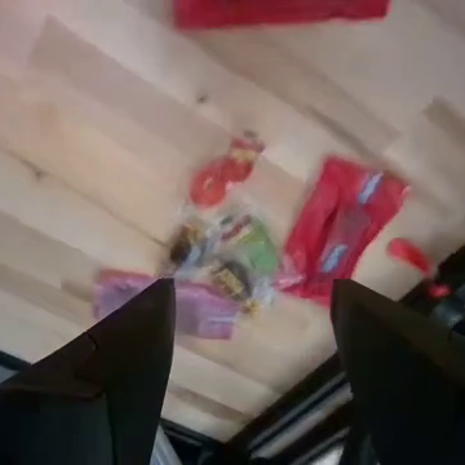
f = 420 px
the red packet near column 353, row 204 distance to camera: 27.3 cm
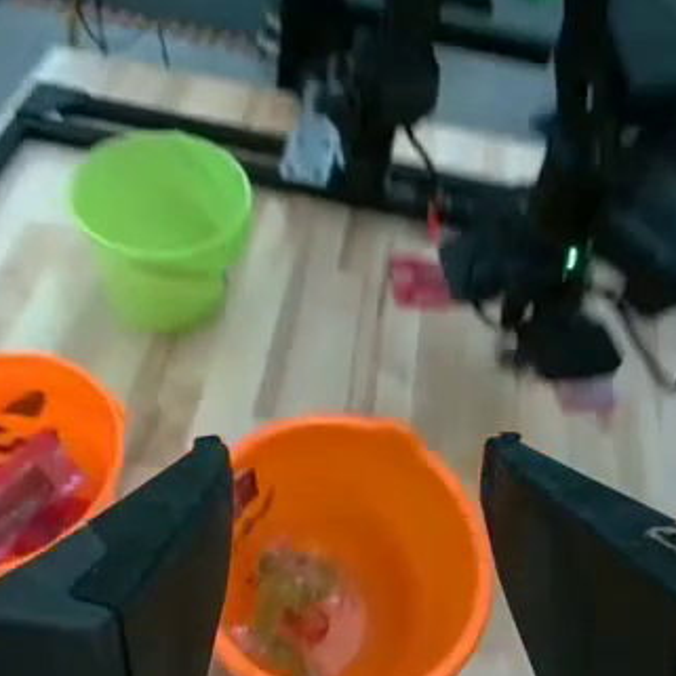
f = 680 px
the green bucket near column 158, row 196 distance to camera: 62.6 cm
